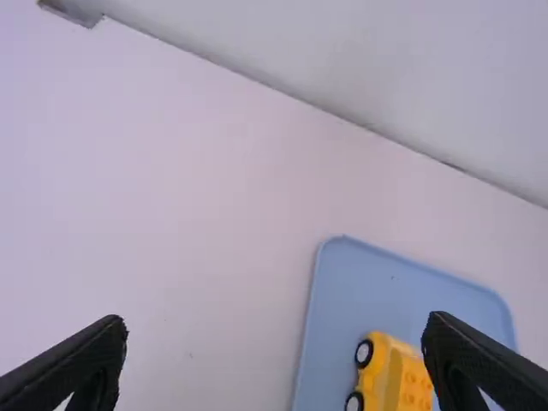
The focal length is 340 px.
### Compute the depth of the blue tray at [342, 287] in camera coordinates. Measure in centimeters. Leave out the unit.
36.4

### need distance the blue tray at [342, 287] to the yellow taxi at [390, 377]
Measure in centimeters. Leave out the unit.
10.0

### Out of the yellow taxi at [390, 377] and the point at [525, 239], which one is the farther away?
point at [525, 239]

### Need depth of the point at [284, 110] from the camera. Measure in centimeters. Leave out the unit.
45.2

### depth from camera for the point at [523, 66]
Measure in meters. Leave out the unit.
0.384

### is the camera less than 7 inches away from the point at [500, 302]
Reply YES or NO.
NO.

